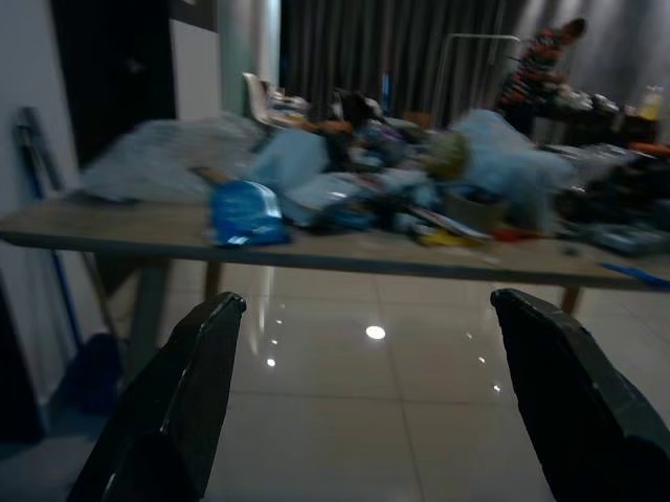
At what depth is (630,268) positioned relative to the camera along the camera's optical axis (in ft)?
1.648

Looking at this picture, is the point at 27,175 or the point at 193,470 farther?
the point at 27,175

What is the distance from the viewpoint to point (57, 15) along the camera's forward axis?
1093 millimetres

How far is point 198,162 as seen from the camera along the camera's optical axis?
2.208 ft

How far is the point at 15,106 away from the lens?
93.5 cm

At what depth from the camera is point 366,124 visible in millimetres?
896

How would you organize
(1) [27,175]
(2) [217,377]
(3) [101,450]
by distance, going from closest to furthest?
(3) [101,450] < (2) [217,377] < (1) [27,175]

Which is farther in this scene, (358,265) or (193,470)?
(358,265)

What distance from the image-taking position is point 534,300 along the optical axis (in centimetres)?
9.7

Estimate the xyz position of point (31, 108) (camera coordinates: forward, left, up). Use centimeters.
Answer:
(95.9, 71.3, 32.0)

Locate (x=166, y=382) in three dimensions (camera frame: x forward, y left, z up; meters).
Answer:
(0.072, 0.030, -0.023)

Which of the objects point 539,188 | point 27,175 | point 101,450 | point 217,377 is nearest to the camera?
point 101,450

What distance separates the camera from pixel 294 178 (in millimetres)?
632

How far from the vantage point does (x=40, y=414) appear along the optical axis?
105.0 cm

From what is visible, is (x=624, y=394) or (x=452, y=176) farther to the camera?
(x=452, y=176)

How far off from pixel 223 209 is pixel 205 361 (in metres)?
0.433

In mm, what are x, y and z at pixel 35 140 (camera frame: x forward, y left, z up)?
(957, 704, 245)

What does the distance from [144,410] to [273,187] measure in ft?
1.796

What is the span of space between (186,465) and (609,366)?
75 mm

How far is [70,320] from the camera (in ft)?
3.722

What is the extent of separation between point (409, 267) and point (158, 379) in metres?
0.427

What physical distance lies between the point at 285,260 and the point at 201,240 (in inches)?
4.14

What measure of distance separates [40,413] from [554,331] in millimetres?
1318
